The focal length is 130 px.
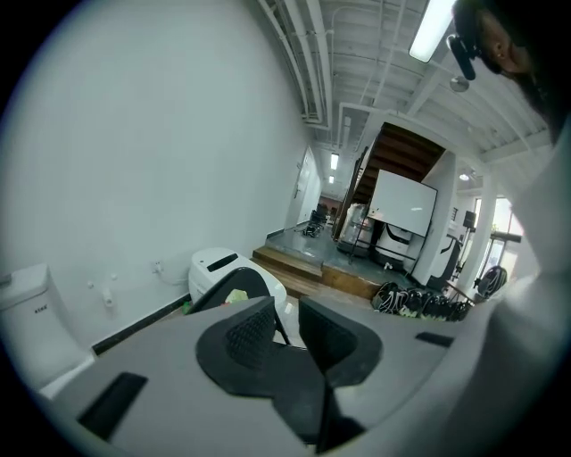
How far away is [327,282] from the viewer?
185.6 cm

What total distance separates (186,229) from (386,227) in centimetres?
324.5

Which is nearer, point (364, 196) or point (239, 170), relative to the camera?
point (239, 170)

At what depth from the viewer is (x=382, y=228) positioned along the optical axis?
2.61m

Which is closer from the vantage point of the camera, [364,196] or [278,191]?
[278,191]

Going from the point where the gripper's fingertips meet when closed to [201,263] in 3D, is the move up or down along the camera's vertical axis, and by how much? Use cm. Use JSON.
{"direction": "down", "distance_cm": 15.2}

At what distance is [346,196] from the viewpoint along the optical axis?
3680 millimetres

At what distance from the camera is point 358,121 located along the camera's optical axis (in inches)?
78.02

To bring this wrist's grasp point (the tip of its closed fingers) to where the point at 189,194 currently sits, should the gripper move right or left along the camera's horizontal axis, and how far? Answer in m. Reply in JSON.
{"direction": "left", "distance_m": 0.676}

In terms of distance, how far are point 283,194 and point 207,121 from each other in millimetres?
1802

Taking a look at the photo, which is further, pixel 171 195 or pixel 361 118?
pixel 361 118

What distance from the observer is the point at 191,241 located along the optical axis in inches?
35.25

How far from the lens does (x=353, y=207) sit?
2.77 meters

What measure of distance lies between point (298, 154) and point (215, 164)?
2067mm

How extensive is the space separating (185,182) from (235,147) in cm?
54.1

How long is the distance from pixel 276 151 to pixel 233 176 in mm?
867

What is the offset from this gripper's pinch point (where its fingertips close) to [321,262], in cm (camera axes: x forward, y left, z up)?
(187.9, -49.9, -44.1)

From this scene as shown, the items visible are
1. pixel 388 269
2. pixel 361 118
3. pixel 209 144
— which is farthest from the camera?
pixel 388 269

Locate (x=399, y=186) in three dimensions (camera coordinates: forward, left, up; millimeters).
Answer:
(1936, -1970, 776)

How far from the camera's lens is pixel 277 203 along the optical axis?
232.2cm

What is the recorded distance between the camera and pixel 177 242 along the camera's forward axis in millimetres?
773

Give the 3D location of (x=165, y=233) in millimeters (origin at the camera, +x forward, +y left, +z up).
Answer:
(676, 774, -18)

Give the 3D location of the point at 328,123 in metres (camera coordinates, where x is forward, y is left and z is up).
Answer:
(1.998, -0.727, 1.928)

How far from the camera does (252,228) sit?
5.794 feet

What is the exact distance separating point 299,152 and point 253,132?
1.59 metres

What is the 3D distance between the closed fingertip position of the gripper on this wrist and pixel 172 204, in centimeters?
95.0

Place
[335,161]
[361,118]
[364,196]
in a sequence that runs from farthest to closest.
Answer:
[335,161] → [364,196] → [361,118]
